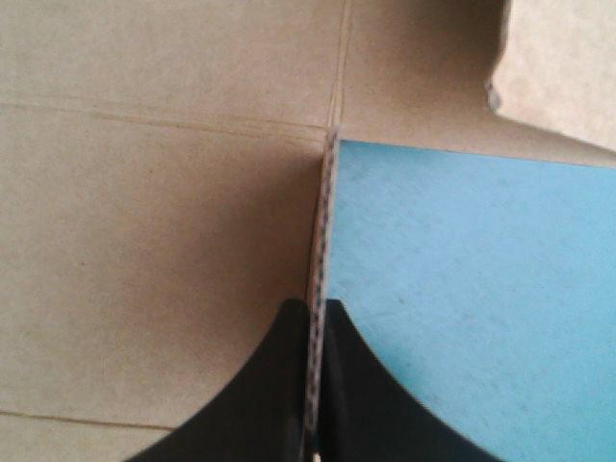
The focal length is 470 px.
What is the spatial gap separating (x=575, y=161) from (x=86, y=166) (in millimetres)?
220

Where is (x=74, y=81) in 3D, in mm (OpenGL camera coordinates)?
(-90, 49, -186)

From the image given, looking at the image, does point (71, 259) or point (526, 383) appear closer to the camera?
point (71, 259)

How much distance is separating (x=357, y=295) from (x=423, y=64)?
108mm

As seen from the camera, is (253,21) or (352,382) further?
(253,21)

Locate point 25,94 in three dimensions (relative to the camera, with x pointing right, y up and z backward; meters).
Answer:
(-0.107, 0.044, -0.183)

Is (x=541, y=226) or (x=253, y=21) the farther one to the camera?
(x=541, y=226)

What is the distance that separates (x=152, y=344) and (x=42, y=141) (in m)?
0.093

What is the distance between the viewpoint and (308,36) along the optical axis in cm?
19.9

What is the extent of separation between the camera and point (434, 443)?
0.210 ft

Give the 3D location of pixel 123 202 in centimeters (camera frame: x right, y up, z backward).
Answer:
(-7.5, 0.3, -19.6)

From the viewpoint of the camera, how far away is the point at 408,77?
0.209 metres

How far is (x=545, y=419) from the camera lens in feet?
0.813

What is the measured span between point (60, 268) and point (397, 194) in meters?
0.146

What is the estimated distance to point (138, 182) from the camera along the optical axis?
0.641 feet

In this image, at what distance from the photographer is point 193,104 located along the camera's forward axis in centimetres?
19.5

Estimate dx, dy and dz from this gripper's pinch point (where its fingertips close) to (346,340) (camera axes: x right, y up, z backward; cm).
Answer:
(0.7, 0.6, 2.6)

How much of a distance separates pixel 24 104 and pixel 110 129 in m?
0.032

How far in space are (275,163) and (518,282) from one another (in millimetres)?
133

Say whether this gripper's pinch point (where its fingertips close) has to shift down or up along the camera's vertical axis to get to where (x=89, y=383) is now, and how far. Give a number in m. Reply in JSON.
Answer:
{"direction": "down", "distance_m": 0.041}

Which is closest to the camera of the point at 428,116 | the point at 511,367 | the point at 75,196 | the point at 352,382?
the point at 352,382

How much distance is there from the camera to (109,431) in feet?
0.673

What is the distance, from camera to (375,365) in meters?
0.088

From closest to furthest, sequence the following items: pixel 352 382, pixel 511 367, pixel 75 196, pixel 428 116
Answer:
pixel 352 382, pixel 75 196, pixel 428 116, pixel 511 367

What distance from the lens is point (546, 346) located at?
0.793ft

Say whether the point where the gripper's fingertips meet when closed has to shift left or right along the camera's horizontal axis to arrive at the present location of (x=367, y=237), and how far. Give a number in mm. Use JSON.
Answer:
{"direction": "right", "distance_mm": 26}

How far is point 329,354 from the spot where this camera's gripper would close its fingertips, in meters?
0.031
